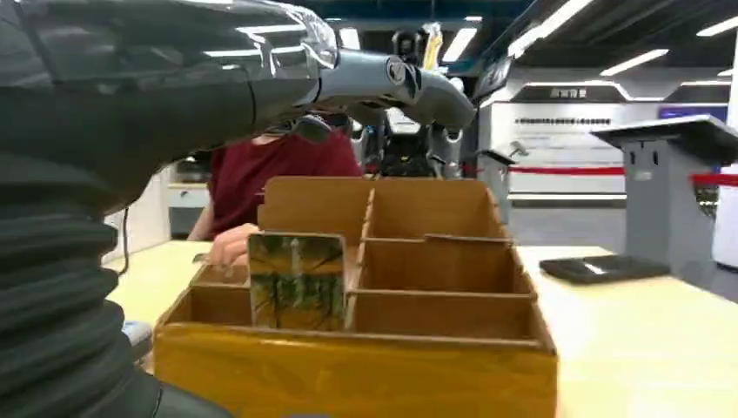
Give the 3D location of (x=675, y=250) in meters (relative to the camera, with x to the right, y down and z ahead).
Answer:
(0.990, 0.130, 1.214)

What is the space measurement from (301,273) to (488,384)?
0.11 metres

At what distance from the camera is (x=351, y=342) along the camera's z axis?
0.18m

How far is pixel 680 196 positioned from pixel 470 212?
127.6 cm

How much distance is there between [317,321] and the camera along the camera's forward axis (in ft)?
0.67

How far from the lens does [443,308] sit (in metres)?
0.20

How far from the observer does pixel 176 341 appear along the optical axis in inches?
7.24

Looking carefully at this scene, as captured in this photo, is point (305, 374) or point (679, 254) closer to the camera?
point (305, 374)

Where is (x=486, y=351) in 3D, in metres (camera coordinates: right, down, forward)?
(0.051, 0.065, 0.172)

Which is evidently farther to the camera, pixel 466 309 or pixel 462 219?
pixel 462 219

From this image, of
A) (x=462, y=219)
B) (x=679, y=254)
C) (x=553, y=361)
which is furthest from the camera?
(x=679, y=254)

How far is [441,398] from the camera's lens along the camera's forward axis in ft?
0.58

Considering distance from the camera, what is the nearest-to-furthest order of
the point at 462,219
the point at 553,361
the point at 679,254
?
the point at 553,361, the point at 462,219, the point at 679,254

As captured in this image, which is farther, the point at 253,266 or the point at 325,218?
the point at 325,218

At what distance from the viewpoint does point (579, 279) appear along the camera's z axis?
46.2cm

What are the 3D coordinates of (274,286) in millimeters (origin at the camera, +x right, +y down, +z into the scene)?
(-54, 41, 201)

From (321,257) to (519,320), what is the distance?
0.365 feet

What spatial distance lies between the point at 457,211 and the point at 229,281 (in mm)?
184

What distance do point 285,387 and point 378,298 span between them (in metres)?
0.06

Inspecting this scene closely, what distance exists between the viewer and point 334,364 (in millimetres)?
178

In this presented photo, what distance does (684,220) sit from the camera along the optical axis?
1206mm

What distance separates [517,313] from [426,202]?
5.27 inches

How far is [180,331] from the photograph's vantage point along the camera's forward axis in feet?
0.60
